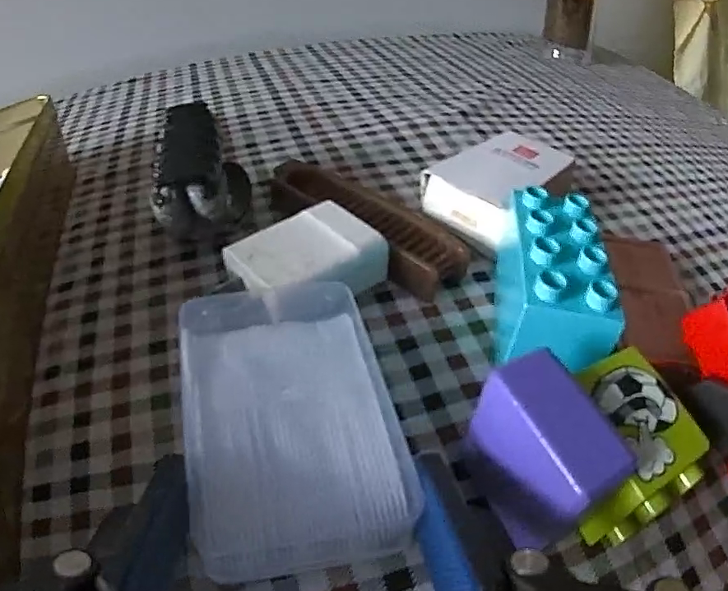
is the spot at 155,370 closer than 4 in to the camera No.
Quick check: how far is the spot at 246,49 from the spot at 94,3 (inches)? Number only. 5.9
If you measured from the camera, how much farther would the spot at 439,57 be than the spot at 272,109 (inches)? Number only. 4.2
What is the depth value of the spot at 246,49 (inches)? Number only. 16.7
